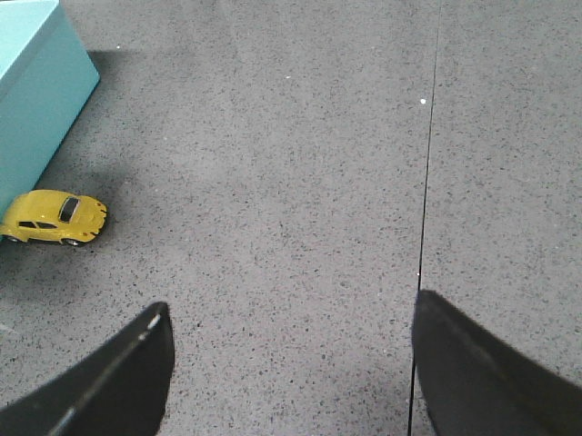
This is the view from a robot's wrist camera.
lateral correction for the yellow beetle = left
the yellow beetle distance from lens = 15.9 inches
